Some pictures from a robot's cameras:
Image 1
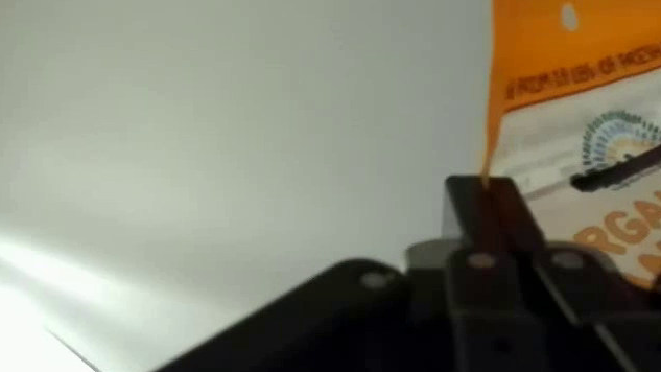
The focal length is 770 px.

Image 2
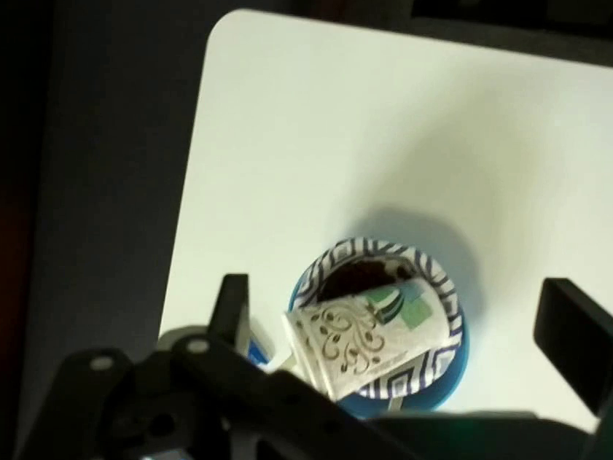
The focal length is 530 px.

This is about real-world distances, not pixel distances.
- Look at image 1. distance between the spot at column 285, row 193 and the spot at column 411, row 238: 1.0 ft
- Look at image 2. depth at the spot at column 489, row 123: 1.7 ft
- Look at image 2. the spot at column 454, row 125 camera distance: 1.7 ft
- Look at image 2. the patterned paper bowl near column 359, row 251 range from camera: 1.6 ft
